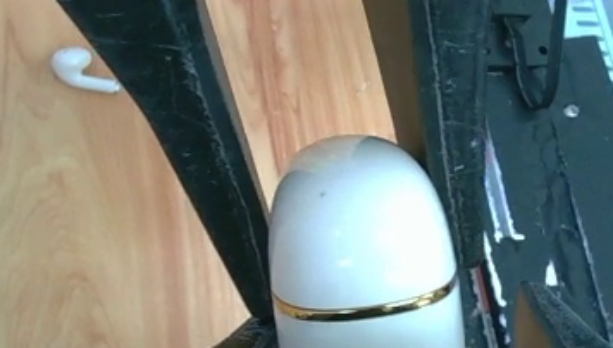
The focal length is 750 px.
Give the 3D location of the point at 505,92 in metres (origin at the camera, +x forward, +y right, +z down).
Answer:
(0.437, 0.119, -0.049)

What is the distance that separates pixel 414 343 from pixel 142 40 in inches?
1.79

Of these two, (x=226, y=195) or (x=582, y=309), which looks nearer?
(x=226, y=195)

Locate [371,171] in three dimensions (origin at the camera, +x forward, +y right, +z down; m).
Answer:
(0.088, 0.008, 0.000)

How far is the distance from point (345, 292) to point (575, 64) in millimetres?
418

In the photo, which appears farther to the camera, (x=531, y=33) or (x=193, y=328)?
(x=531, y=33)

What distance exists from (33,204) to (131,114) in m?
0.06

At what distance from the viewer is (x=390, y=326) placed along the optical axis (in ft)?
0.26

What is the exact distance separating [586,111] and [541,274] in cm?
11.3

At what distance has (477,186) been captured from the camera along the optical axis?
104mm

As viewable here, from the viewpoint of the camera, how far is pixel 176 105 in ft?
0.31

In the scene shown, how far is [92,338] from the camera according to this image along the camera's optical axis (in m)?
0.34

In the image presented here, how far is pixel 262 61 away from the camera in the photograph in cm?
41.0

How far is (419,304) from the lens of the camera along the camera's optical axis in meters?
0.08

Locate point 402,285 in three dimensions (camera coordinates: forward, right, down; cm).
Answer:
(8.0, 1.0, 1.2)

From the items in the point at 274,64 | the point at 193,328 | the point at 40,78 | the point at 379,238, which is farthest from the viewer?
the point at 274,64

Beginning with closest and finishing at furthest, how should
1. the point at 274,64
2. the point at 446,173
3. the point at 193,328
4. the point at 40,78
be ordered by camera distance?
1. the point at 446,173
2. the point at 193,328
3. the point at 40,78
4. the point at 274,64

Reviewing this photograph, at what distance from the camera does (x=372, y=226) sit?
0.269 ft

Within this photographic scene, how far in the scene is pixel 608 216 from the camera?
16.49 inches

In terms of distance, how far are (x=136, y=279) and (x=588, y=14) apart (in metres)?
0.33

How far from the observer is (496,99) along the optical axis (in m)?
0.43

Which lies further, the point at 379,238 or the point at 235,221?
the point at 235,221

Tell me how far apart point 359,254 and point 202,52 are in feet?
0.10
